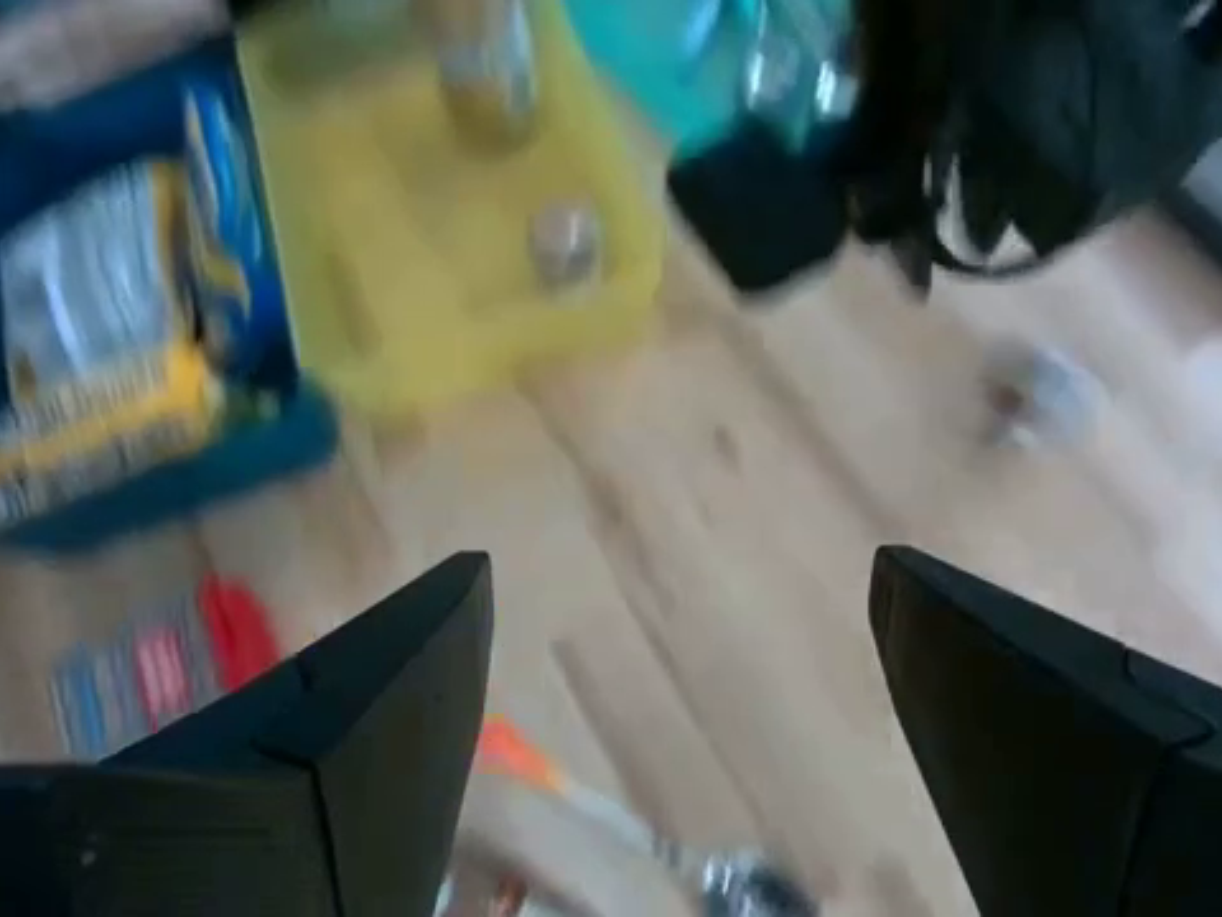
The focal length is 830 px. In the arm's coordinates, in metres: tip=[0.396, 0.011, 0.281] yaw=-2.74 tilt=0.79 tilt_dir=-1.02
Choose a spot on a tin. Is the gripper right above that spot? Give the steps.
Tin: at (146, 668)
Spot straight below the gripper: (744, 750)
Gap right in the image ~ -0.259 m
Gap up in the image ~ 0.032 m
Image right, in the arm's axes = (cos(yaw), sin(yaw)) = (cos(-2.74), sin(-2.74)) = (-0.920, -0.391)
Image up, in the arm's axes = (-sin(yaw), cos(yaw)) = (0.391, -0.920)
Move = gap right * image right + gap up * image up = -0.259 * (-0.920, -0.391) + 0.032 * (0.391, -0.920) = (0.251, 0.072) m
Goal = tip + move = (0.396, 0.011) + (0.251, 0.072) = (0.647, 0.083) m
Distance to move = sqrt(0.251**2 + 0.072**2) = 0.261 m
Lined up (within 0.02 m)? 0.261 >= 0.02, so no
